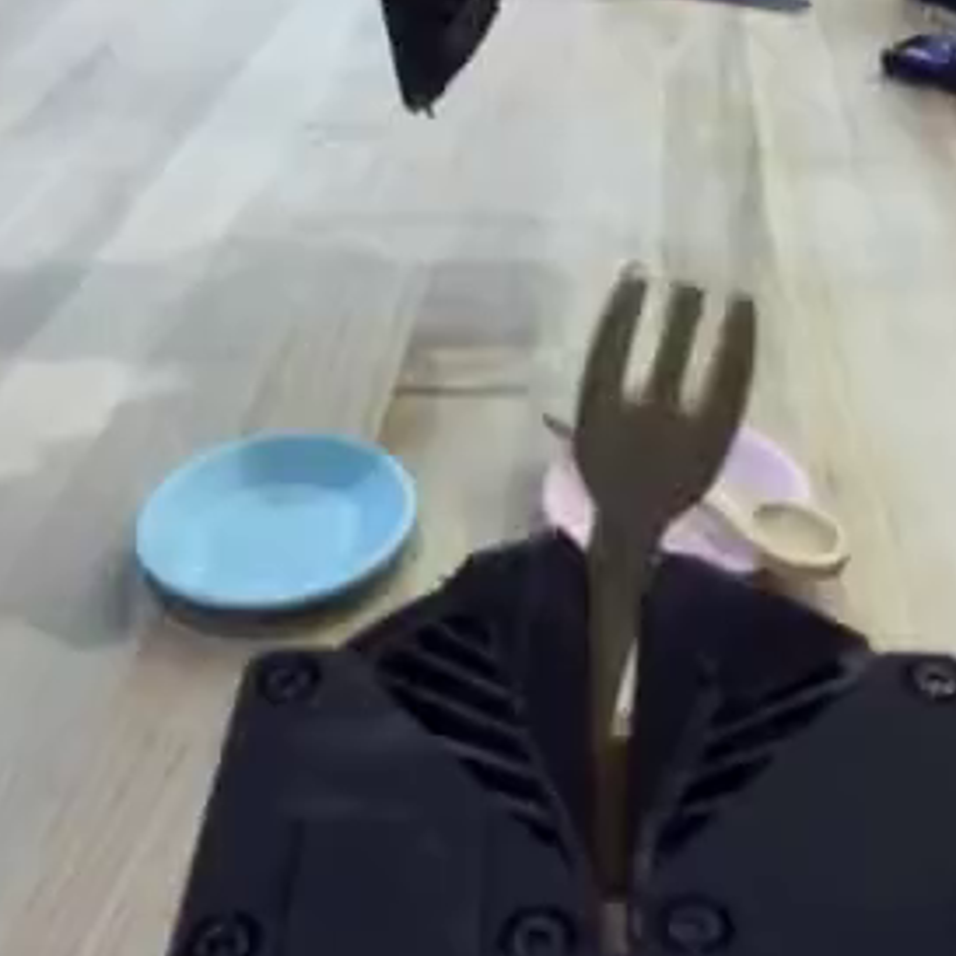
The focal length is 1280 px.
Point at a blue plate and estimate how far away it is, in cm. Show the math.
Position in the image: (278, 520)
Edges: (138, 523), (411, 523)
Size in the image = 411 − 138 = 273 px
Real size ≈ 7.8 cm
Distance = focal length × real size ÷ size in the image = 1280 × 7.8 ÷ 273 = 36.6 cm
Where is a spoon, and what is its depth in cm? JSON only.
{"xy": [800, 537], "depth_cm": 35.4}
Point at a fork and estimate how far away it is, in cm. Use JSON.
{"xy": [649, 446], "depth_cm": 18.9}
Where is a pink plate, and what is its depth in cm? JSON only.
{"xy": [761, 467], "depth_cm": 39.1}
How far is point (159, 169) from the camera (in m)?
0.589
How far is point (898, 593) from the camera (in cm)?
35.9
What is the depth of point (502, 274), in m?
0.509
